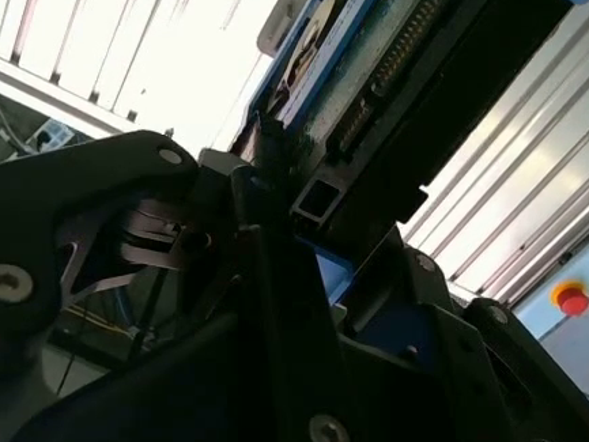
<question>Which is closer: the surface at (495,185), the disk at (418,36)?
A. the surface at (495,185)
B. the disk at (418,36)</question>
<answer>B</answer>
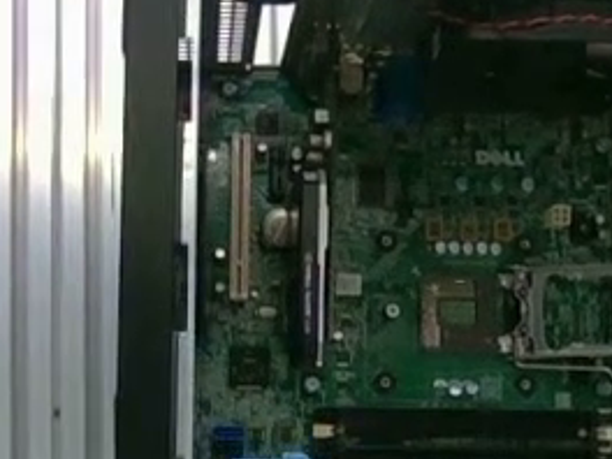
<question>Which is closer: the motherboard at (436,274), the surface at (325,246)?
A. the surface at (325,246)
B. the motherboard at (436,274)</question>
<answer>A</answer>
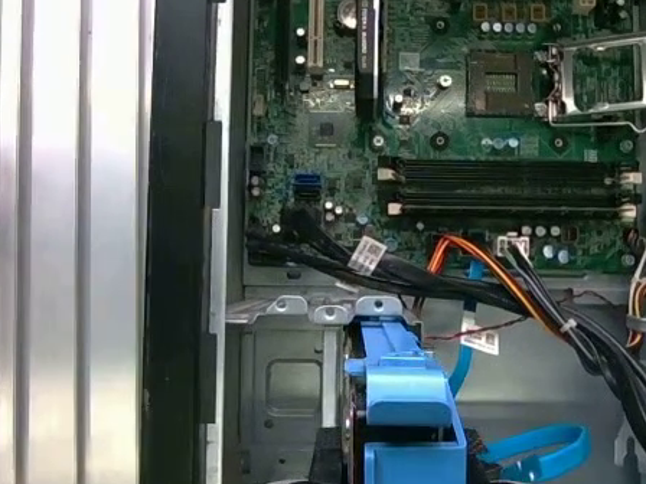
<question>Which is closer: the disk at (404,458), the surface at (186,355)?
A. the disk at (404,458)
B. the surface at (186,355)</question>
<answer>A</answer>
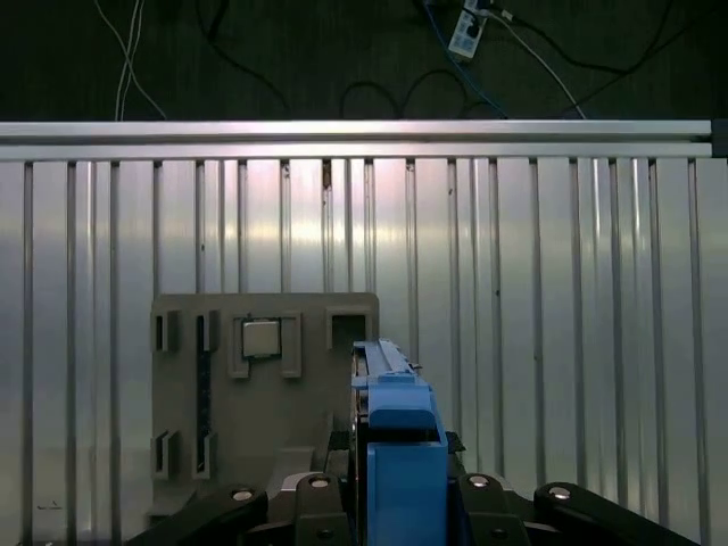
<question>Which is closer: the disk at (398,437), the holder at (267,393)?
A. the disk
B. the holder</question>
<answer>A</answer>
